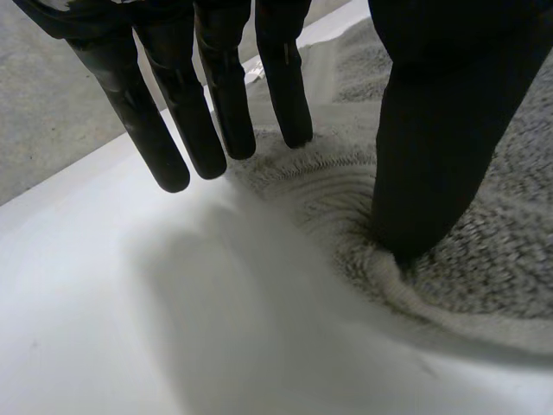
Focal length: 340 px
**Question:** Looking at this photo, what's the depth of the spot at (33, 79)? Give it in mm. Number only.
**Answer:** 429

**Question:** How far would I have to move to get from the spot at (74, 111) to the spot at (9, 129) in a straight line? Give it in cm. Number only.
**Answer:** 7.8

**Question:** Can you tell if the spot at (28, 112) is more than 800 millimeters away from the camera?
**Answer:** No.

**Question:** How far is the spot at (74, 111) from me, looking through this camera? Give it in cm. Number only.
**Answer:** 46.4

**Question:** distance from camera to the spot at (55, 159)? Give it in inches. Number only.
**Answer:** 18.2

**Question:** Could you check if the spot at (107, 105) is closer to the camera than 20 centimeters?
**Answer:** No.

